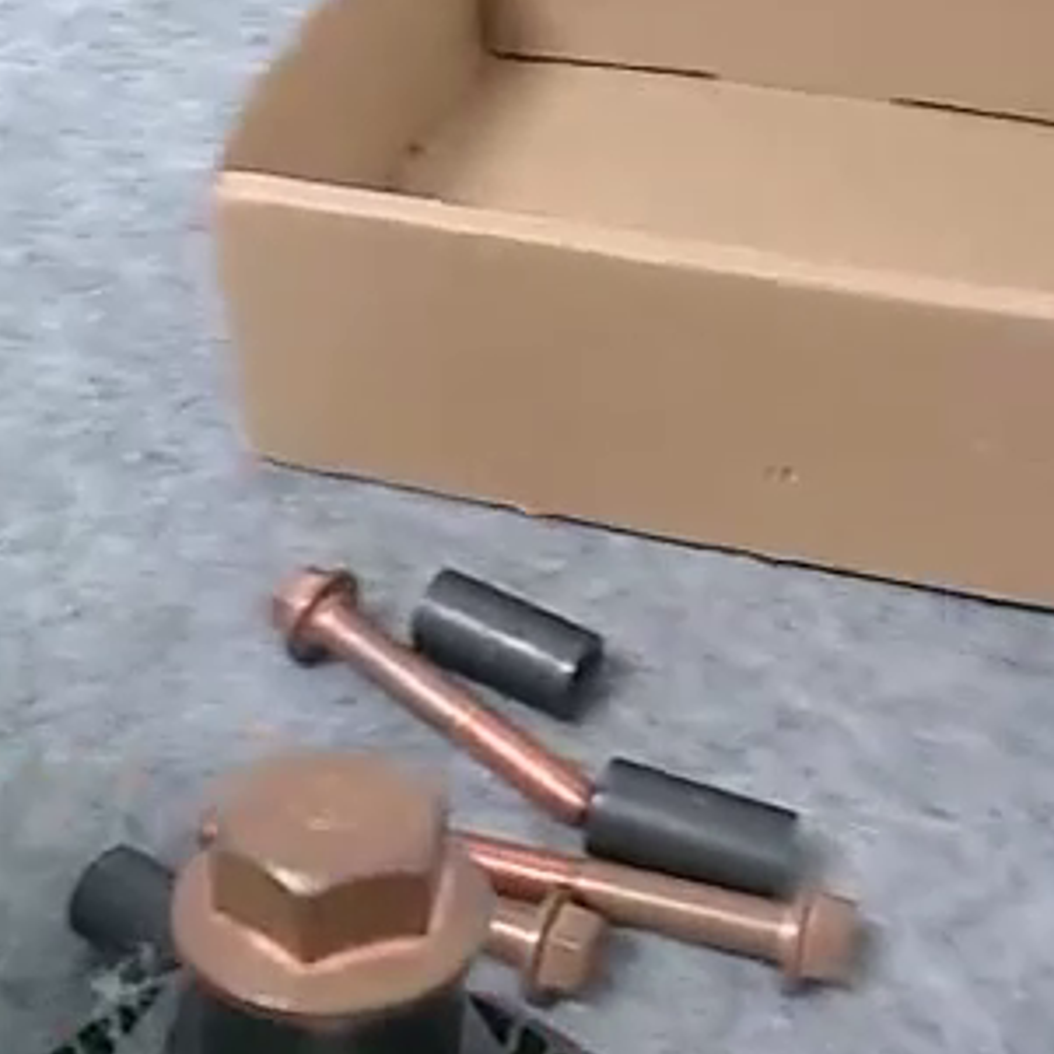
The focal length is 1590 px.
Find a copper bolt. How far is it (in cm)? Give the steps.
Position in the image: (320, 607)
Opposite edges: (288, 586), (571, 826)
Apparent size = √((571 - 288)² + (826 - 586)²) = 371 px
Physical size ≈ 7.0 cm
Depth = focal length × physical size / apparent size = 1590 × 7.0 / 371 = 30.0 cm
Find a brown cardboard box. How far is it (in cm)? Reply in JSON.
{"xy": [607, 127], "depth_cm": 42.0}
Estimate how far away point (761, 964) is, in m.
0.268
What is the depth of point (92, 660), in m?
0.315
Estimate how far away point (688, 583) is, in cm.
32.3
